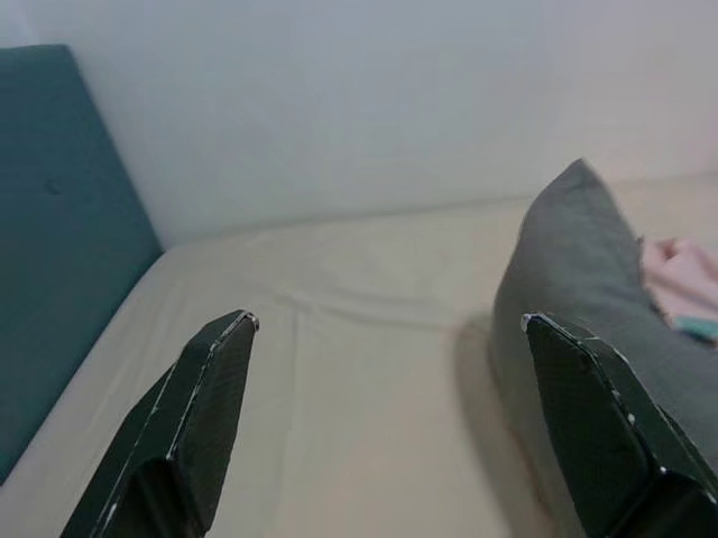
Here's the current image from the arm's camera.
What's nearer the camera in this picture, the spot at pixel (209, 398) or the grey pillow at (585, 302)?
The spot at pixel (209, 398)
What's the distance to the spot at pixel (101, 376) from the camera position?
0.736 metres
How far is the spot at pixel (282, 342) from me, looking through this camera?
0.718 metres
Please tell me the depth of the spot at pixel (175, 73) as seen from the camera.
0.854 metres
